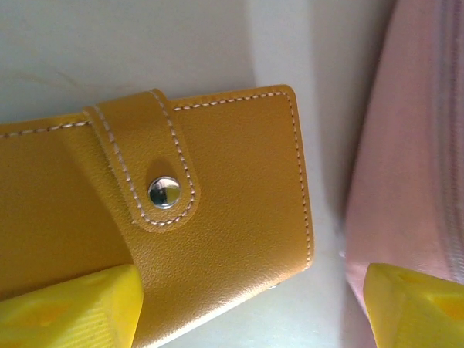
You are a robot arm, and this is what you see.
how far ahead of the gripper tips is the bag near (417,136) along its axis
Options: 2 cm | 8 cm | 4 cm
4 cm
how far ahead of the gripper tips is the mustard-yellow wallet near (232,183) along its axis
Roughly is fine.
2 cm
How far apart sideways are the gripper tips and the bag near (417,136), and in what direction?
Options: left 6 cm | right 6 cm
right 6 cm
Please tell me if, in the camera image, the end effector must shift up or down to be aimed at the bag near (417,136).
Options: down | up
up
